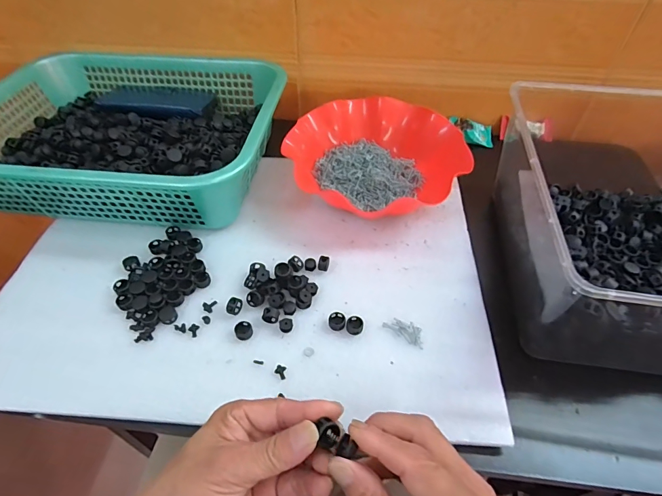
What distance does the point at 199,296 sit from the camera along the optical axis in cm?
42.4

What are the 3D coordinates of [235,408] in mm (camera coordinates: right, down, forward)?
(-67, 112, 277)

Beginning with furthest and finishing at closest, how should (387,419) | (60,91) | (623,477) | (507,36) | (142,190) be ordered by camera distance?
(60,91)
(507,36)
(142,190)
(623,477)
(387,419)

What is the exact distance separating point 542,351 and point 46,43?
2.635 ft

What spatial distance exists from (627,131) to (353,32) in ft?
1.600

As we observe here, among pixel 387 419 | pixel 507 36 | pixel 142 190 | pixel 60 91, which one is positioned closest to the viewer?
pixel 387 419

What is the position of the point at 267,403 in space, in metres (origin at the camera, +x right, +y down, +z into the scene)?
(-0.044, 0.109, 0.275)

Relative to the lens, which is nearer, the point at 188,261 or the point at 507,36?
the point at 188,261

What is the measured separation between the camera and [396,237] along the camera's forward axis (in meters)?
0.485

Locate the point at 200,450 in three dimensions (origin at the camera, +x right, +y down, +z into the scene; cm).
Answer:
(-8.4, 13.0, 25.3)

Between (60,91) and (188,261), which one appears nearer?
(188,261)

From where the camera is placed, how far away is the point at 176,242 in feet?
1.537

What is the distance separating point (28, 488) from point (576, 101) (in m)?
1.506

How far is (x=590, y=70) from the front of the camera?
23.08 inches

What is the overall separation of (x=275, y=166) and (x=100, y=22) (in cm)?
34.5

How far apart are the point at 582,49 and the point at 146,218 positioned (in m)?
0.641

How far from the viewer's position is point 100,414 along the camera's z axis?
13.64 inches

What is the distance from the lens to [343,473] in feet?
0.766

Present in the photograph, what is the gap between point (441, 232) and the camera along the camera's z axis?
48.9cm

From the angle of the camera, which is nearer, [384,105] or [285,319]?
[285,319]

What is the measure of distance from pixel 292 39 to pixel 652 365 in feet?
1.926

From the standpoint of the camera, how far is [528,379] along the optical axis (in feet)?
1.264

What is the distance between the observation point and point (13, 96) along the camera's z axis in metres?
0.561
